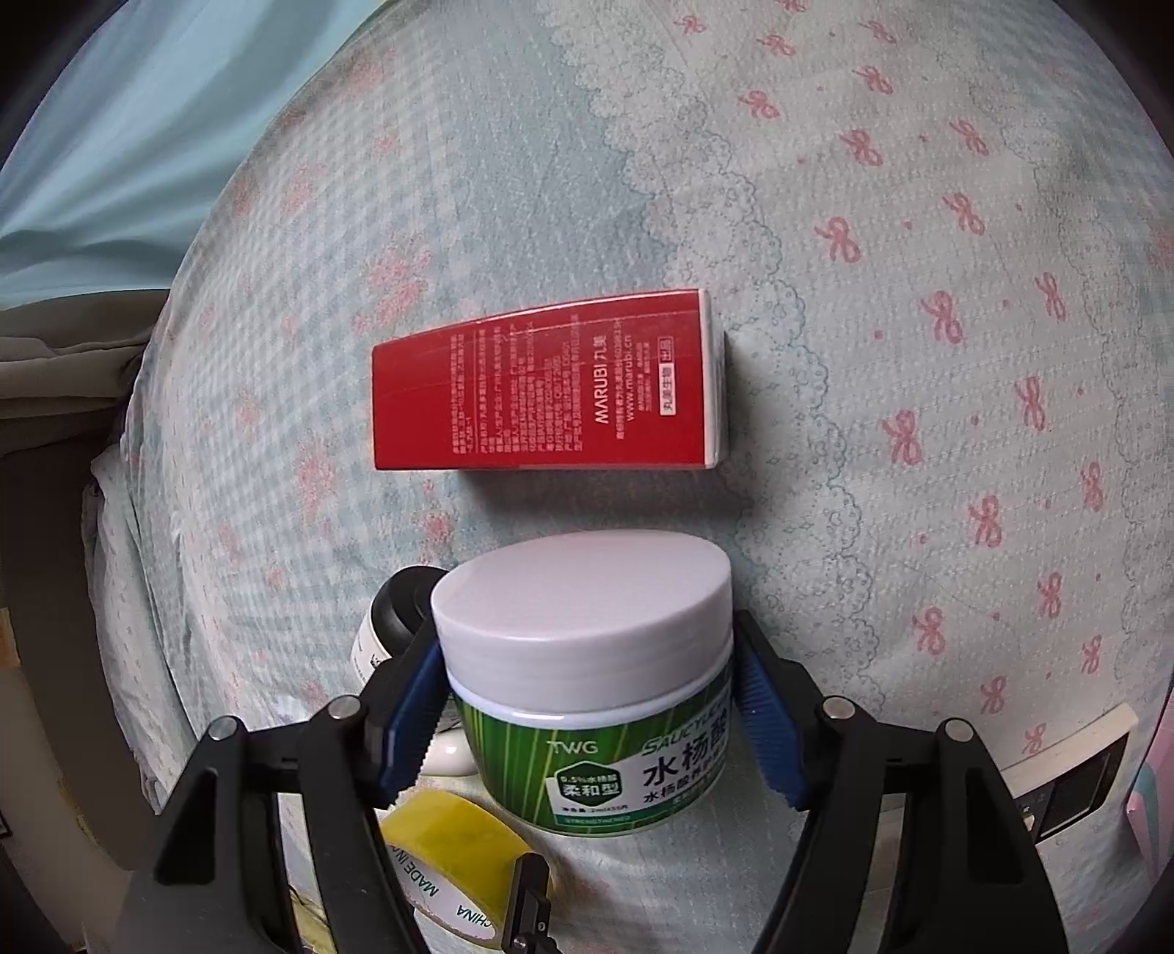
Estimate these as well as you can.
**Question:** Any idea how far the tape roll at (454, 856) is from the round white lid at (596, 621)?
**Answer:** 16.5 centimetres

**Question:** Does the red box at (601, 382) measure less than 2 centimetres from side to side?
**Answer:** no

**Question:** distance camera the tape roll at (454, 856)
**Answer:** 14.6 centimetres

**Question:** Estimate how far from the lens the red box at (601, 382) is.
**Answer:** 10.2 centimetres

